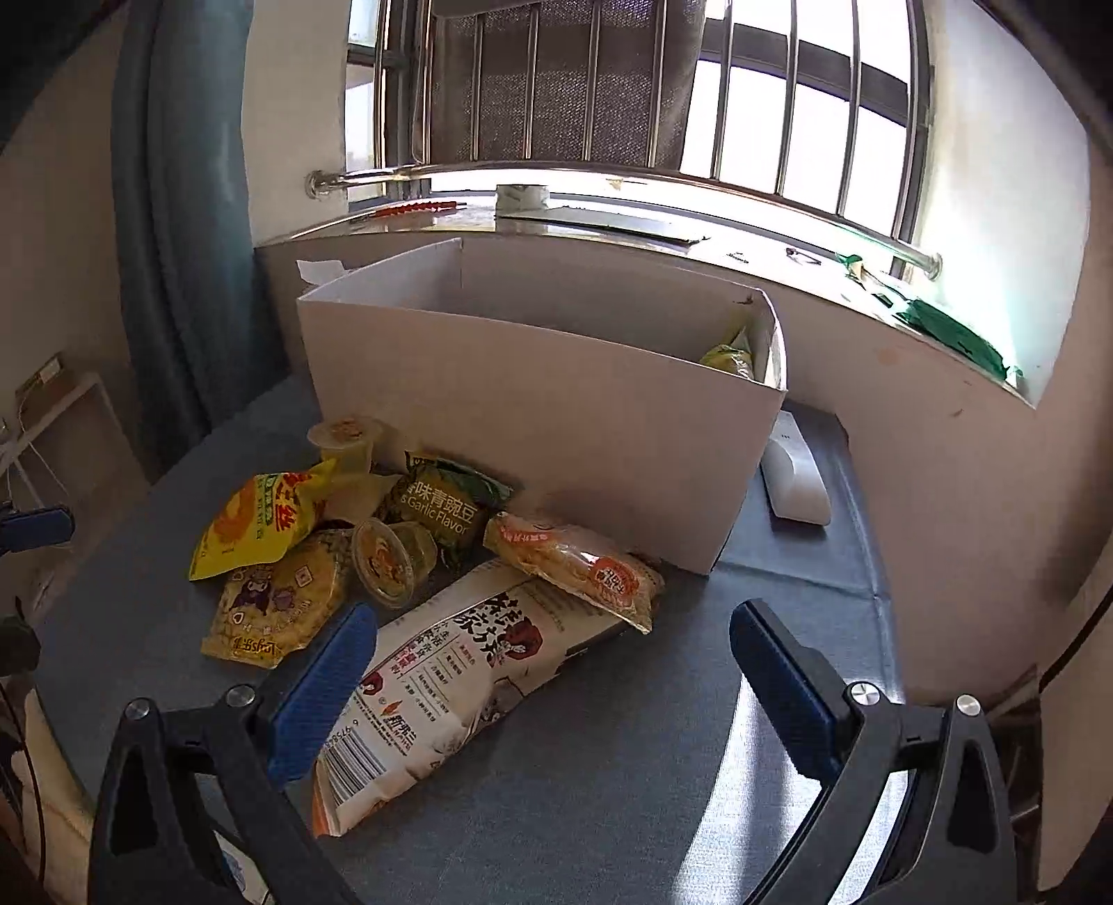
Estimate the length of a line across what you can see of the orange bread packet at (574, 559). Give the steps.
Physical span ≈ 7.4 cm
Endpoints: (492, 518), (654, 600)
Span in pixels = √((654 − 492)² + (600 − 518)²) = 182 px
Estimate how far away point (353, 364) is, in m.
0.24
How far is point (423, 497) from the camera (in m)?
0.23
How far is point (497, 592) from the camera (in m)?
0.17
